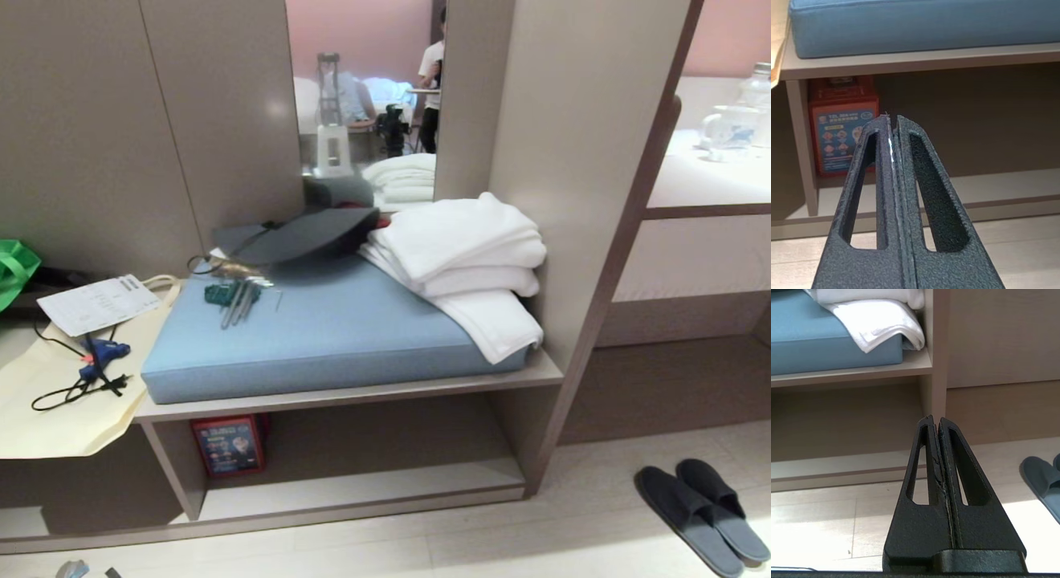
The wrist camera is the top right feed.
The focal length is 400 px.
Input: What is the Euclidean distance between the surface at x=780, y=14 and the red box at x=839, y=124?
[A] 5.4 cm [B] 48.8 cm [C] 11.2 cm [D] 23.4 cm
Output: D
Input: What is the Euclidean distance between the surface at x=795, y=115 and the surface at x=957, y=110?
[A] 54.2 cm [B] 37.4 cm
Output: A
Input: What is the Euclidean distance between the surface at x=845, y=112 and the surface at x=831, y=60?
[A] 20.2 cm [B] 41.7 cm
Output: A
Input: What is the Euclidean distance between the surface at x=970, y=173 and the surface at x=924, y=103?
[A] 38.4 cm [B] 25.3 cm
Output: B
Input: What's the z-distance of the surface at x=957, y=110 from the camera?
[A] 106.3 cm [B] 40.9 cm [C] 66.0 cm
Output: A
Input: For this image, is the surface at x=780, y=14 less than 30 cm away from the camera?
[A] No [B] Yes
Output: A
